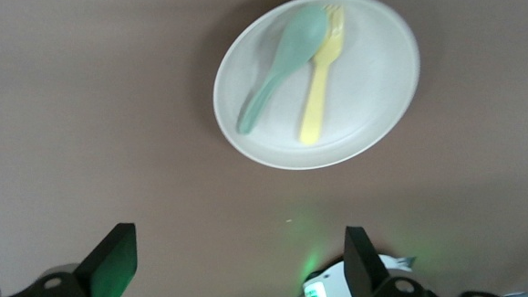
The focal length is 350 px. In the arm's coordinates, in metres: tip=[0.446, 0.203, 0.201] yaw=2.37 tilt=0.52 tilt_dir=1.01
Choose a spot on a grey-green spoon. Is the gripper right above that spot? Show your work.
Grey-green spoon: pixel (284, 64)
Going straight down, the gripper lands at: (225, 67)
Error right in the picture: about 0.053 m
Error up in the picture: about -0.003 m
Picture right, in the arm's axes = (cos(yaw), sin(yaw)) = (cos(2.37), sin(2.37)) = (-0.717, 0.697)
Picture up, in the arm's axes = (-sin(yaw), cos(yaw)) = (-0.697, -0.717)
Move = error right * picture right + error up * picture up = 0.053 * (-0.717, 0.697) + (-0.003) * (-0.697, -0.717) = (-0.036, 0.039) m
New position = tip + move = (0.446, 0.203) + (-0.036, 0.039) = (0.410, 0.242) m
Length of the move = sqrt((-0.036)^2 + 0.039^2) = 0.053 m
Lined up (within 0.02 m)? 0.053 >= 0.02, so no
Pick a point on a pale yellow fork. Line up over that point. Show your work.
Pale yellow fork: pixel (320, 77)
Going straight down, the gripper lands at: (225, 67)
Error right in the picture: about 0.093 m
Error up in the picture: about -0.027 m
Picture right, in the arm's axes = (cos(yaw), sin(yaw)) = (cos(2.37), sin(2.37)) = (-0.717, 0.697)
Picture up, in the arm's axes = (-sin(yaw), cos(yaw)) = (-0.697, -0.717)
Move = error right * picture right + error up * picture up = 0.093 * (-0.717, 0.697) + (-0.027) * (-0.697, -0.717) = (-0.048, 0.084) m
New position = tip + move = (0.446, 0.203) + (-0.048, 0.084) = (0.398, 0.287) m
Length of the move = sqrt((-0.048)^2 + 0.084^2) = 0.097 m
Already lined up (within 0.02 m)? 0.097 >= 0.02, so no
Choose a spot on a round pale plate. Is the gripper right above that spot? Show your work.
Round pale plate: pixel (370, 85)
Going straight down, the gripper lands at: (225, 67)
Error right in the picture: about 0.150 m
Error up in the picture: about -0.045 m
Picture right, in the arm's axes = (cos(yaw), sin(yaw)) = (cos(2.37), sin(2.37)) = (-0.717, 0.697)
Picture up, in the arm's axes = (-sin(yaw), cos(yaw)) = (-0.697, -0.717)
Move = error right * picture right + error up * picture up = 0.150 * (-0.717, 0.697) + (-0.045) * (-0.697, -0.717) = (-0.076, 0.137) m
New position = tip + move = (0.446, 0.203) + (-0.076, 0.137) = (0.370, 0.340) m
Length of the move = sqrt((-0.076)^2 + 0.137^2) = 0.157 m
Lined up (within 0.02 m)? 0.157 >= 0.02, so no
